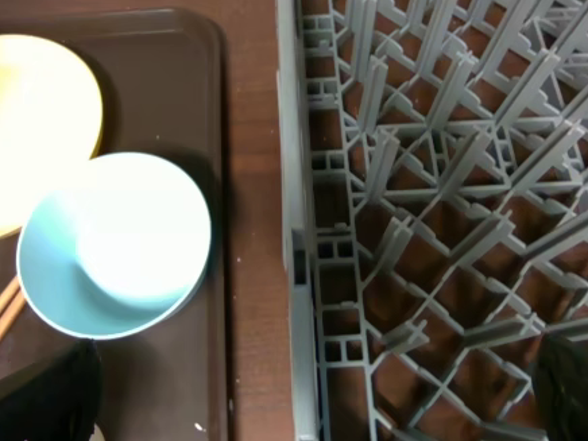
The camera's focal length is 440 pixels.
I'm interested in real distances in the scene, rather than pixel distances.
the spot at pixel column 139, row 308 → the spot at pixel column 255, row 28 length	25.6 centimeters
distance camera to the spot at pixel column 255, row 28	38.7 centimeters
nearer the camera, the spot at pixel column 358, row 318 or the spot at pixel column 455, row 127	The spot at pixel column 358, row 318
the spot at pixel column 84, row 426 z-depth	9.1 centimeters
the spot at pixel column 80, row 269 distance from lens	30.0 centimeters
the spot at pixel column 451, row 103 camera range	29.6 centimeters
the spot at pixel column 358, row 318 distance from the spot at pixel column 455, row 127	16.2 centimeters
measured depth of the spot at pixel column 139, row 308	29.7 centimeters
